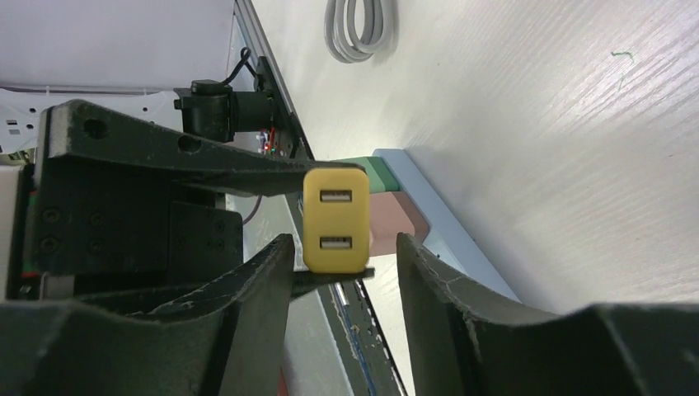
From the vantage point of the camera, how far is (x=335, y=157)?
422mm

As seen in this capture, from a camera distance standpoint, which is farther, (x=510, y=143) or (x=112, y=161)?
(x=510, y=143)

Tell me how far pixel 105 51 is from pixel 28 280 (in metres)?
0.754

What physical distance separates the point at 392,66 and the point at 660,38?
190 millimetres

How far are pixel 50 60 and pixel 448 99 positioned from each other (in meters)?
0.786

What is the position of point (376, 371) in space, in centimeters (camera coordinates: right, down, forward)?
(3.2, 19.2, 39.6)

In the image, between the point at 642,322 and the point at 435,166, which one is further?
the point at 435,166

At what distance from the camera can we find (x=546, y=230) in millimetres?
205

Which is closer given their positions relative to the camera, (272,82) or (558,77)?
(558,77)

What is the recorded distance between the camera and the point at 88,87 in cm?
73.6

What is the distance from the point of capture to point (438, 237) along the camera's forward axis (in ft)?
0.793

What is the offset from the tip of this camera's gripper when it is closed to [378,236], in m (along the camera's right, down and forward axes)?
(0.021, 0.007, 0.079)

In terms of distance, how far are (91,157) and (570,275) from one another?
0.761 ft

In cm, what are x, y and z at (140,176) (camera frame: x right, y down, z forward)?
(-8.6, -1.0, 14.7)

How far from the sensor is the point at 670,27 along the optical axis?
0.486 ft

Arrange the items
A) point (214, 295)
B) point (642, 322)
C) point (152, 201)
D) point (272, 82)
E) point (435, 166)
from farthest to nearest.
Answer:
point (272, 82), point (435, 166), point (152, 201), point (214, 295), point (642, 322)

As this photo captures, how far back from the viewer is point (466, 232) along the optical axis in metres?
0.252

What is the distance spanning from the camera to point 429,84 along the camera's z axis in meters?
0.273

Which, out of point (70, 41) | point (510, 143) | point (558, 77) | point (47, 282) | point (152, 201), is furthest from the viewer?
point (70, 41)

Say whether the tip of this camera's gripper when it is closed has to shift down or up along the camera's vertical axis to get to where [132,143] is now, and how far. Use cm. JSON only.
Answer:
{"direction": "up", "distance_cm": 3.8}

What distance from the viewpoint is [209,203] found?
0.637ft

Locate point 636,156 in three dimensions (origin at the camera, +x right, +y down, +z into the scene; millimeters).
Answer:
(134, -20, 163)

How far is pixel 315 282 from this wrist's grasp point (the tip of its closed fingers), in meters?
0.022

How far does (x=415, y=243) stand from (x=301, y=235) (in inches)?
16.61

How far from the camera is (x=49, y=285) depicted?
123mm

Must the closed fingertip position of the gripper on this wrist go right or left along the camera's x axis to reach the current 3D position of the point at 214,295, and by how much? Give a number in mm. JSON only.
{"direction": "left", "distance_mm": 29}

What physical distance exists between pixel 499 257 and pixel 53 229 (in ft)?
0.765
